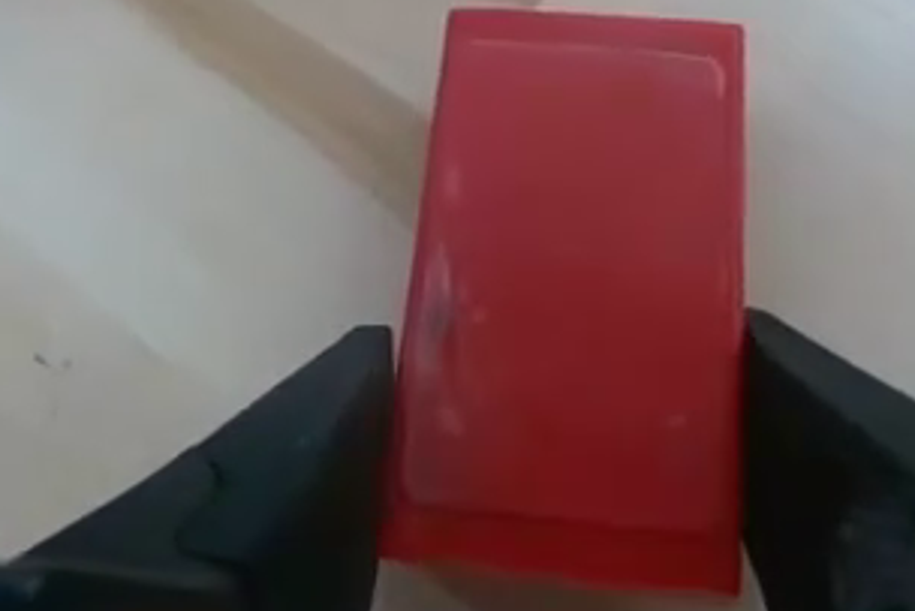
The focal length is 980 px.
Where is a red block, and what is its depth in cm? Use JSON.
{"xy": [564, 480], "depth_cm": 9.2}
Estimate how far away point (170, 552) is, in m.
0.059
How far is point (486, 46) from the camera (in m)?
0.110
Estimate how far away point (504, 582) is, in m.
0.103
